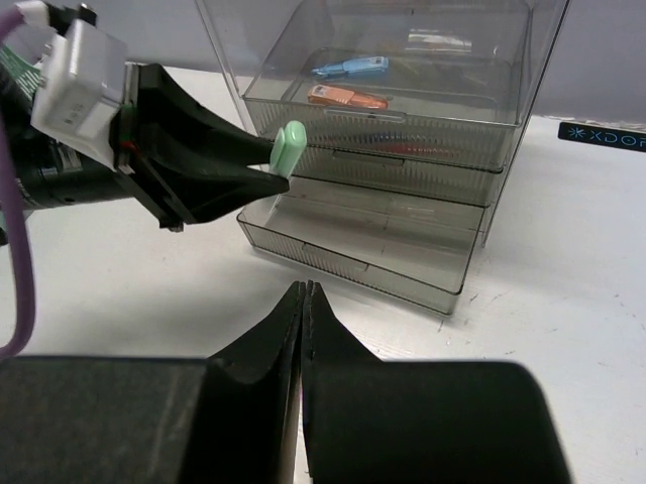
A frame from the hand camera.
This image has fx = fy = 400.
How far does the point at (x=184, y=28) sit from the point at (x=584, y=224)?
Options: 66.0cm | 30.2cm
66.0cm
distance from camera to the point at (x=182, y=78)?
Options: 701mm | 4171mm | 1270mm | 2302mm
701mm
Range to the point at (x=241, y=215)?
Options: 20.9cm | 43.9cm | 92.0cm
43.9cm
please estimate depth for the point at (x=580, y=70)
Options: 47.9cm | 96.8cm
47.9cm
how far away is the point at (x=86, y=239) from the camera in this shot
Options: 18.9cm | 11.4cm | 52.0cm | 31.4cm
52.0cm
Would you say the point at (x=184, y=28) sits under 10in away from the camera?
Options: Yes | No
No
